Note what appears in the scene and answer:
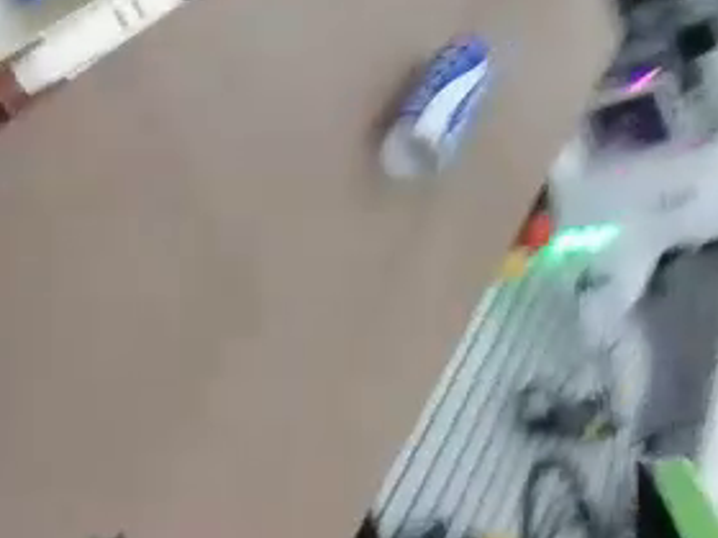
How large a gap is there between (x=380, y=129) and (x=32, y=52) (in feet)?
1.575

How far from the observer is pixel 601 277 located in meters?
1.091

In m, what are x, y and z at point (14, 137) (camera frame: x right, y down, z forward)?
(-0.163, -0.062, 0.415)

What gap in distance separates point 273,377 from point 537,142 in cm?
44.6

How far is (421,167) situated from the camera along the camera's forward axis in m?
0.669

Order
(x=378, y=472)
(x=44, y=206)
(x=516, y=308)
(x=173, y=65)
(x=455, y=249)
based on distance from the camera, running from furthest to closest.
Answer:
(x=516, y=308) → (x=455, y=249) → (x=378, y=472) → (x=173, y=65) → (x=44, y=206)

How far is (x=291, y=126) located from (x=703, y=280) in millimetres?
3147

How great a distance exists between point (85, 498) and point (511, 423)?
2.106ft

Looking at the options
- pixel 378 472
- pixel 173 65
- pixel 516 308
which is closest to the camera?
pixel 173 65

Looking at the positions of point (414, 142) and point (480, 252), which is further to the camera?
point (480, 252)

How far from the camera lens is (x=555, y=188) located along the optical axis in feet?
3.683

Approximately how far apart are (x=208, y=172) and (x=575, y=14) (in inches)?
25.26

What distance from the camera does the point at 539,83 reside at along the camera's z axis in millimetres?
903

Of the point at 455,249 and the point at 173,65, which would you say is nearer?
the point at 173,65

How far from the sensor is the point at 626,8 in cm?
243.7

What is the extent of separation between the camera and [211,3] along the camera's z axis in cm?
53.5

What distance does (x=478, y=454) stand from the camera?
3.052ft

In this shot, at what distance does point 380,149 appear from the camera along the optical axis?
2.175 ft

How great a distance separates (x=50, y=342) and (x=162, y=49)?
18.0 cm

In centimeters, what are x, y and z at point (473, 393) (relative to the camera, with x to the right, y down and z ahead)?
(11.7, 12.7, 93.5)

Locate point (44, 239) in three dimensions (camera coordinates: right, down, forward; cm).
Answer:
(-14.9, -1.4, 42.2)

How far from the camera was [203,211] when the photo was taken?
51.1 cm

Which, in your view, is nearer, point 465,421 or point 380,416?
point 380,416
